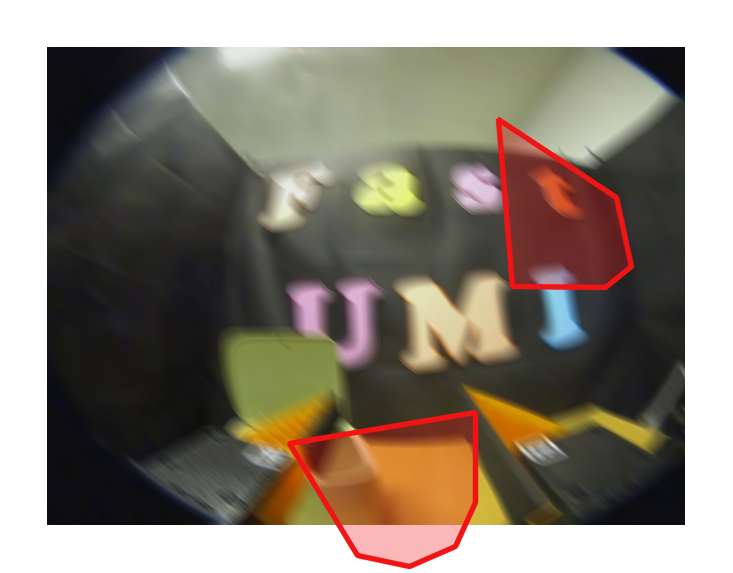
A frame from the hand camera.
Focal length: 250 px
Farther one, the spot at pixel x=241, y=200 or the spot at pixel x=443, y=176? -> The spot at pixel x=241, y=200
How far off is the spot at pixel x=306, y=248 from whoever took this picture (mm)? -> 815 mm
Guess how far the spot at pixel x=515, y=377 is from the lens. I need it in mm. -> 574 mm
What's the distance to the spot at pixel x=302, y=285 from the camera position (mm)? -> 786 mm
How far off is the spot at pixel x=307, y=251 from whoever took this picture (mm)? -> 811 mm
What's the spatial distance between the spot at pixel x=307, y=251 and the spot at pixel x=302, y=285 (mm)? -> 132 mm
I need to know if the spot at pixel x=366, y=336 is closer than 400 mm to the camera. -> No
